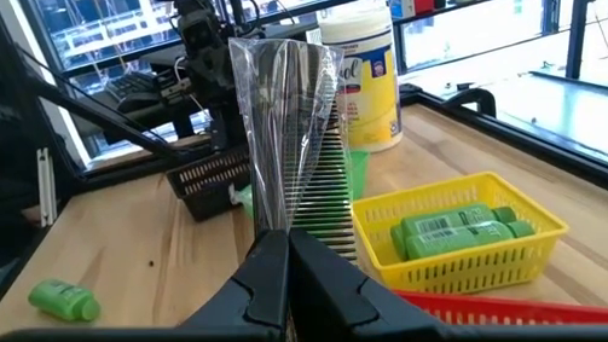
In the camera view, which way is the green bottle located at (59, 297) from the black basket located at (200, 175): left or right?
left
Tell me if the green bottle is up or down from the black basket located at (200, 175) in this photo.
down
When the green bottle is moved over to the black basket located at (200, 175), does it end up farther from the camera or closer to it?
farther
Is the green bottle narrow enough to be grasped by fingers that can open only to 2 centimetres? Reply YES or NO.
NO.
